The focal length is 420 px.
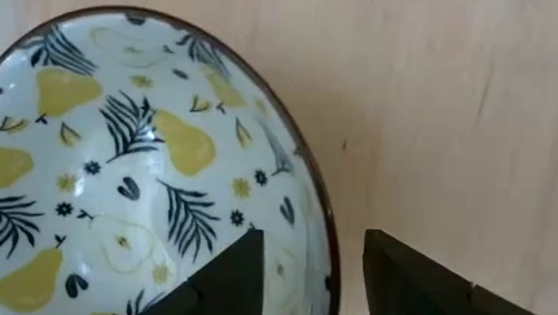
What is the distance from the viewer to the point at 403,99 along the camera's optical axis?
136 millimetres

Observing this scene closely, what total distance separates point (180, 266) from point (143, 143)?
48 millimetres

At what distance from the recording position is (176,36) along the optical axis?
101 mm

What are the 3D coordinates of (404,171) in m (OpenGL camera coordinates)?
(0.041, -0.005, -0.138)

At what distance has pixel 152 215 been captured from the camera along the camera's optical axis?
15.7cm

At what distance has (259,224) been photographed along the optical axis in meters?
0.142

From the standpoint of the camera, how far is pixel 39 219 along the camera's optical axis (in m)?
0.142

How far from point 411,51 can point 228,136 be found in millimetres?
64

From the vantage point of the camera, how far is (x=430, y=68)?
0.133 m

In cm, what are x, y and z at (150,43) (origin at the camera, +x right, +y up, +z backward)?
(-3.3, 2.9, -10.7)

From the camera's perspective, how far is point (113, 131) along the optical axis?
146 mm

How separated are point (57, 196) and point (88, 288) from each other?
0.036 m

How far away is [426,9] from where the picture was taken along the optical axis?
132mm

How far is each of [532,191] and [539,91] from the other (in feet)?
0.096

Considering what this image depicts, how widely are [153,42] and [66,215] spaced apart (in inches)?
3.19

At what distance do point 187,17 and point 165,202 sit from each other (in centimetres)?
6.9

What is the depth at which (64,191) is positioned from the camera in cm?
14.7

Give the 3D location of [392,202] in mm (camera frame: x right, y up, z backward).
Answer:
(38, -15, -140)
